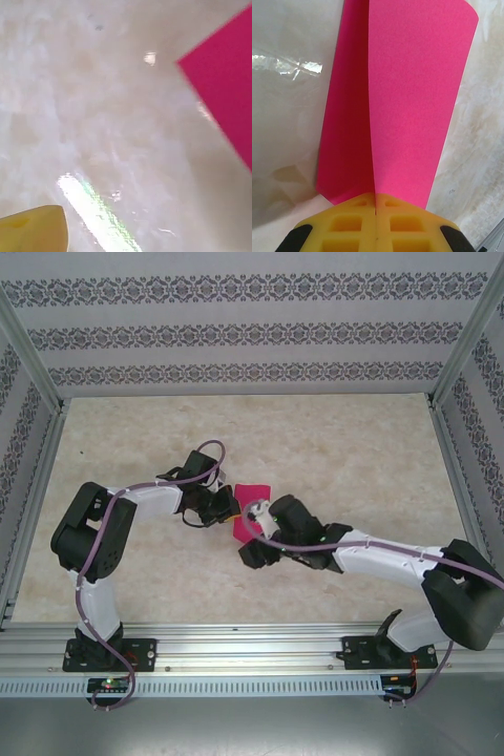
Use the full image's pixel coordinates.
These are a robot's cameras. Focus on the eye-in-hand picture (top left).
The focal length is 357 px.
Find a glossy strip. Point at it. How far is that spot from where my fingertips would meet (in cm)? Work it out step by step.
Where the fingertips would meet: at (179, 222), depth ≈ 9.3 cm
Glossy strip: at (105, 226), depth ≈ 17.5 cm
Ahead = object depth − fingertip depth = 17.5 − 9.3 = 8.2 cm
Right of the fingertips ≈ -3.6 cm
Down from the fingertips ≈ 3.2 cm
Distance = √(ahead² + right² + down²) = √(8.2² + (-3.6)² + 3.2²) = 9.5 cm
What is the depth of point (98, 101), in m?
0.193
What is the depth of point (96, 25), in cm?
20.6
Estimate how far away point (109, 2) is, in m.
0.208
